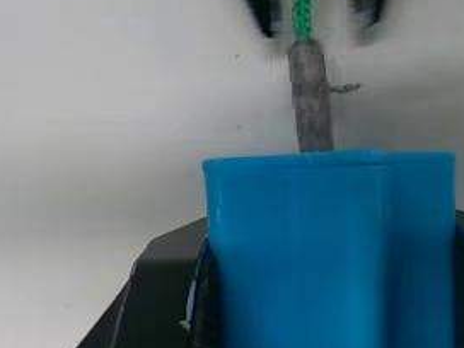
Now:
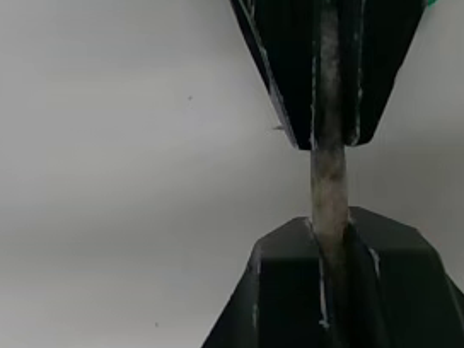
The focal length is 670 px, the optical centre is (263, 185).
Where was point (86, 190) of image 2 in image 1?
[102, 165]
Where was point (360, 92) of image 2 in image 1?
moved
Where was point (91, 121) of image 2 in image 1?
[107, 85]
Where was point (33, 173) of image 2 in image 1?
[41, 145]
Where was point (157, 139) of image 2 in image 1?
[183, 104]
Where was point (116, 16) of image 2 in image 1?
out of view
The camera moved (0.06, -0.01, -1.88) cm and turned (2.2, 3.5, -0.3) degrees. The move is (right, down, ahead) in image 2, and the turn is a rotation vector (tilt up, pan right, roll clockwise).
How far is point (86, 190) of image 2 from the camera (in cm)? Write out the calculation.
In image 1: (102, 165)
Lens distortion: small
Corrected for the turn = (102, 165) rotated by (-2.2, -3.5, 0.3) degrees = (58, 190)
Shift in x = 58 - 86 = -28 px
Pixels from centre = 58 - 263 = -205 px
Depth = (focal length × move right - pixels from centre × move ahead) / shift = (670 × 0.06 - (-205) × (-1.88)) / (-28) = (40.2 - 385.4) / (-28) = -345.2 / (-28) = 12.3 cm
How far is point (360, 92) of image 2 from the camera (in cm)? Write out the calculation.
In image 1: it moved, so can't triangulate
Depth ≈ 8.0 cm
